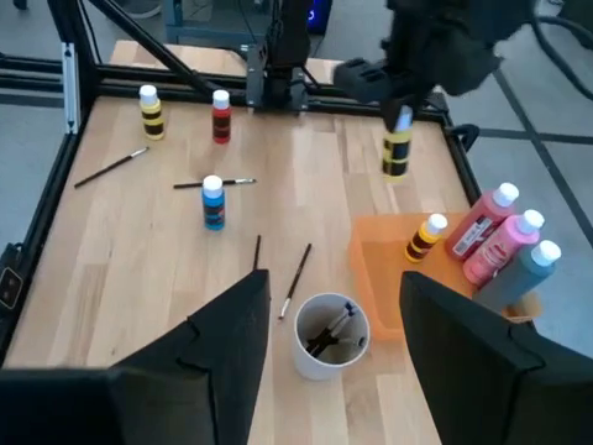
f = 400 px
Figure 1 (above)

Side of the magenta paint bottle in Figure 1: right.
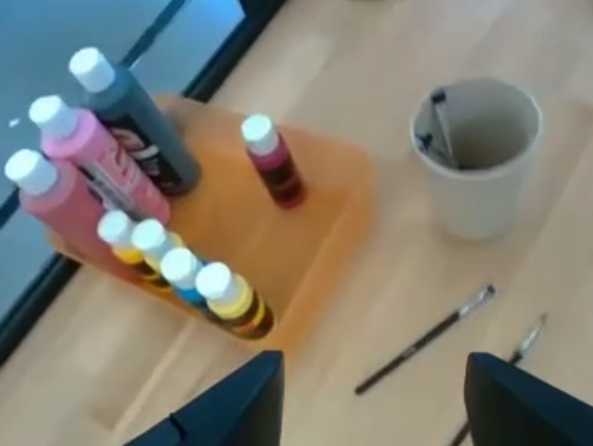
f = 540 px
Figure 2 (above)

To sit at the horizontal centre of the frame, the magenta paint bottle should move right.
